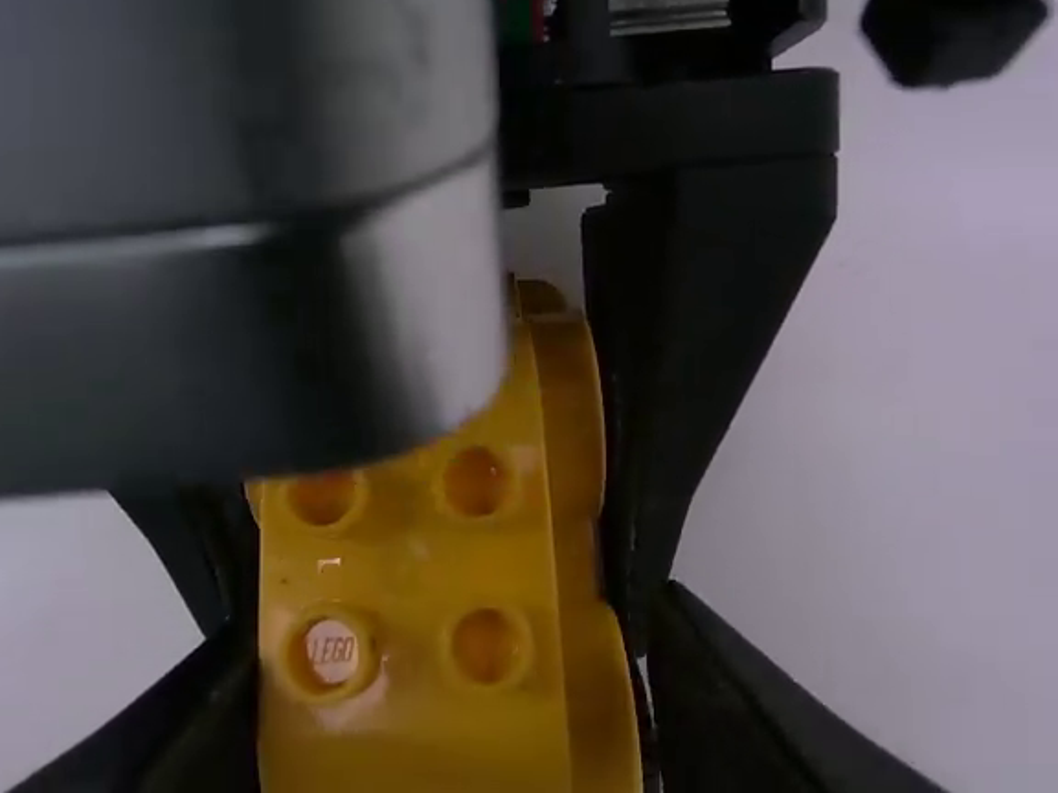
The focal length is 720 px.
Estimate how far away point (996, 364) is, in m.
0.143
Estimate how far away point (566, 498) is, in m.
0.094
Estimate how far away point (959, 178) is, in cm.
15.8
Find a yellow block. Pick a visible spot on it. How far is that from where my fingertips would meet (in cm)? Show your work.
Where the fingertips would meet: pixel (477, 624), depth ≈ 9.5 cm
Yellow block: pixel (406, 555), depth ≈ 8.6 cm
Ahead = object depth − fingertip depth = 8.6 − 9.5 = -0.9 cm
Right of the fingertips ≈ -0.9 cm
Down from the fingertips ≈ -1.2 cm
Total distance = √(ahead² + right² + down²) = √((-0.9)² + (-0.9)² + (-1.2)²) = 1.7 cm
